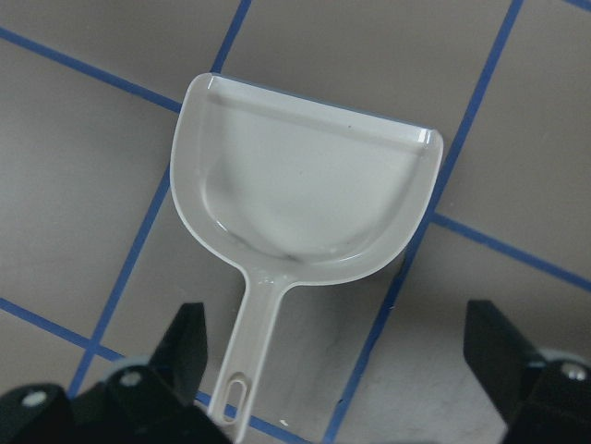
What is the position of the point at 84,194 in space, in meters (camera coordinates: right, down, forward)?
(-0.214, -0.026, 0.425)

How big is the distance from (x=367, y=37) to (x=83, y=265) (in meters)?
0.363

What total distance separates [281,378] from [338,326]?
0.239 ft

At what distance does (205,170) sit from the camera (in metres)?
0.392

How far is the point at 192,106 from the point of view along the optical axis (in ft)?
1.256

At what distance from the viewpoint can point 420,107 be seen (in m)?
0.426

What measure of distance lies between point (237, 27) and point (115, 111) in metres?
0.150

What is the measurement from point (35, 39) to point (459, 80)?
0.432m

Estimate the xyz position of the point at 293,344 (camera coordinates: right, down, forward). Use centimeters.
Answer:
(-0.6, 11.7, 40.6)

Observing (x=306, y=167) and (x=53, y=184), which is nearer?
(x=306, y=167)

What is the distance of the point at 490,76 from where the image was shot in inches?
16.87

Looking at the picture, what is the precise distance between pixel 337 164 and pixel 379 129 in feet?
0.161

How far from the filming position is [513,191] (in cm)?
41.5

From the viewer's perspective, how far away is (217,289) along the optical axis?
412 millimetres

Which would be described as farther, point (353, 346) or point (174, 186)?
point (353, 346)

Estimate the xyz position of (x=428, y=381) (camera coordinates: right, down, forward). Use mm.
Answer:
(122, 151, 403)

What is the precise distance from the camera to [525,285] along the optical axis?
0.410 m

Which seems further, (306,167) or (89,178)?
(89,178)

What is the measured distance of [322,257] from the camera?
15.24 inches

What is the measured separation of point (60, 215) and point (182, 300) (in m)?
0.150

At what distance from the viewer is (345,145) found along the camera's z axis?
0.391 metres
